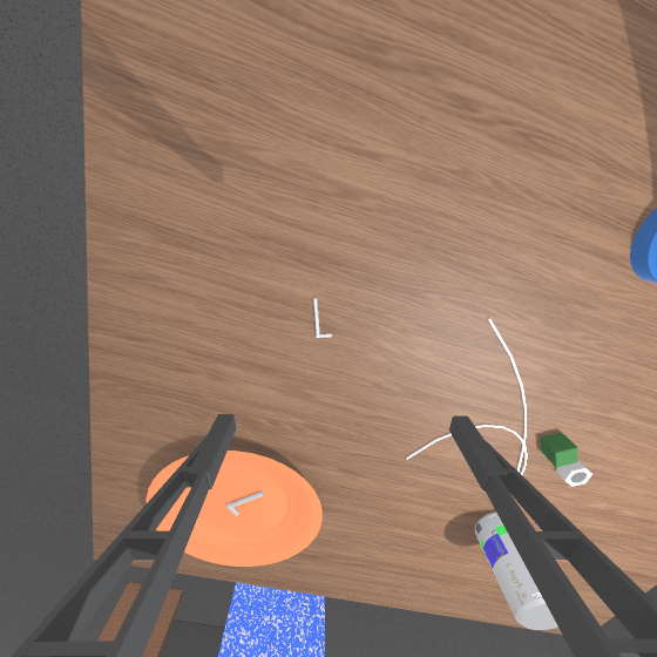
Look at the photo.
Find how much deeper the block located at x=559, y=449 is than the hex key located at x=317, y=320 in this image. (Unit: m) Digits only.
=> 0.048
How far does the plate located at x=257, y=519 lie from the point of view of this shot, in m? Digits only.
=> 0.424
Next, the distance between the hex key located at x=317, y=320 and the can located at x=513, y=575. (Unit: m) Digits only.
=> 0.424
Is the spot at pixel x=236, y=613 less than 0.4 metres out from the lens?
=> nope
Does the can located at x=513, y=575 or the spot at pixel x=535, y=90 sit farther from the camera?
=> can located at x=513, y=575
